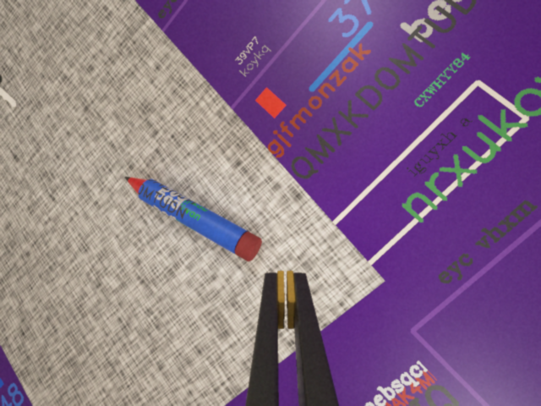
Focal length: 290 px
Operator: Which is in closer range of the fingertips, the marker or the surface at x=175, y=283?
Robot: The marker
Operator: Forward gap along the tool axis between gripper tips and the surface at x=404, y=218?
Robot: 5.6 cm
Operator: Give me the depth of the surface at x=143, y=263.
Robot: 20.6 cm
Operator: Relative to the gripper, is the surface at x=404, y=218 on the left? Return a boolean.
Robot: False
